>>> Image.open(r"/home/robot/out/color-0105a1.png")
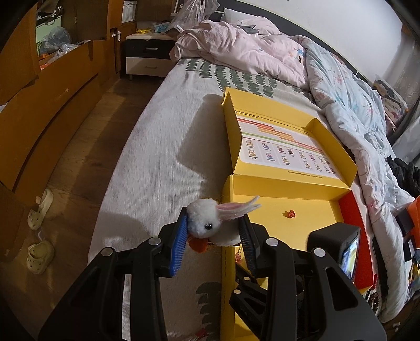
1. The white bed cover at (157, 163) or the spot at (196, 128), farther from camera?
spot at (196, 128)
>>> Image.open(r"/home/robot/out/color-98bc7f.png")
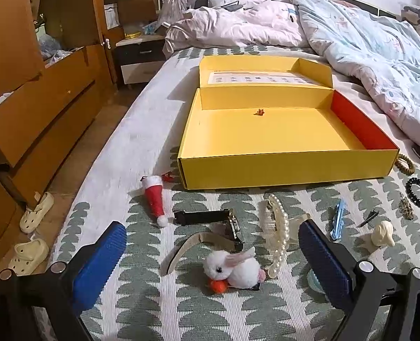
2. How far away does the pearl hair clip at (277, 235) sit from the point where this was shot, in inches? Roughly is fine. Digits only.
9
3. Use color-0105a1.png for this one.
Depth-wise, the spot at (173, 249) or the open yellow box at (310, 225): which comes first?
spot at (173, 249)
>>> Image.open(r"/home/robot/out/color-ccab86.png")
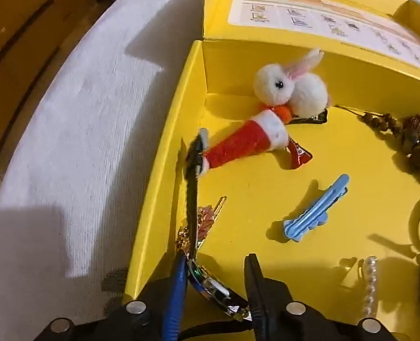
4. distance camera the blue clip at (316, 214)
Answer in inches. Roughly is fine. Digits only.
6
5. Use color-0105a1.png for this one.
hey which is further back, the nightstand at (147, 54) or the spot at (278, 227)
nightstand at (147, 54)
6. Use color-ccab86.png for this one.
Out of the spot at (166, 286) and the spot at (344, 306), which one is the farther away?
spot at (344, 306)
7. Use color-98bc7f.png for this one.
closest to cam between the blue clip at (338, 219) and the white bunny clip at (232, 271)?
white bunny clip
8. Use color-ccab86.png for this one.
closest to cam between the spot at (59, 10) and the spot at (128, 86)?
spot at (128, 86)
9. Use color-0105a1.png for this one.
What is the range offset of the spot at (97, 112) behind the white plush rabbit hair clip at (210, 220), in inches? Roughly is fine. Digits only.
31
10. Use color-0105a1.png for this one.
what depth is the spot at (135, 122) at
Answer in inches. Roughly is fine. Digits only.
36
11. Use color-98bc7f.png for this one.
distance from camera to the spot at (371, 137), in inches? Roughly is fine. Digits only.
12
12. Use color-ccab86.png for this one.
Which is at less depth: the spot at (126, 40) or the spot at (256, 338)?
spot at (256, 338)
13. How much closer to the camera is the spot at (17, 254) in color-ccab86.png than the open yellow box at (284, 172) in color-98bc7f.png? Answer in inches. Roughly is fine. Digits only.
5
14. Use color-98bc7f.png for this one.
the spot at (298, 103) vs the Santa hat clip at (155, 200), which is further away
spot at (298, 103)
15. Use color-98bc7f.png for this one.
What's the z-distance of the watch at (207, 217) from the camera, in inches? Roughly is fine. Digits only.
10
